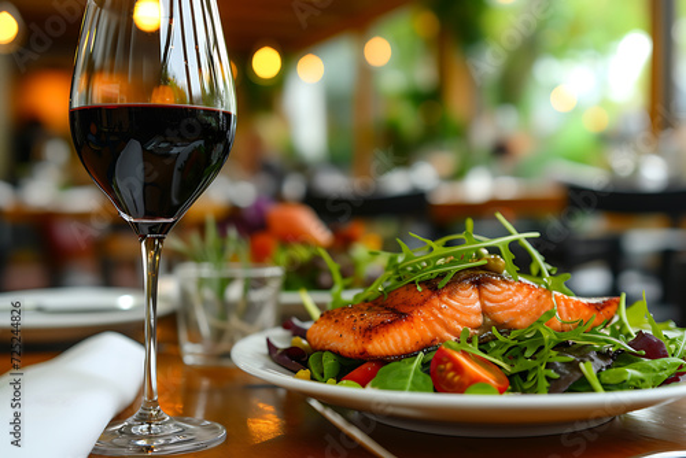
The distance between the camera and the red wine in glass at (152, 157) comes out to 0.56 meters.
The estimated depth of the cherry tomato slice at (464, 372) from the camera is 0.51 meters.
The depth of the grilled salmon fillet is 0.55 meters.
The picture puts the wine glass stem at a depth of 0.52 meters.
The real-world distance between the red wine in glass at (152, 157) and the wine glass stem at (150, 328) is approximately 0.09 meters.
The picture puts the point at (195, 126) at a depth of 0.55 meters.
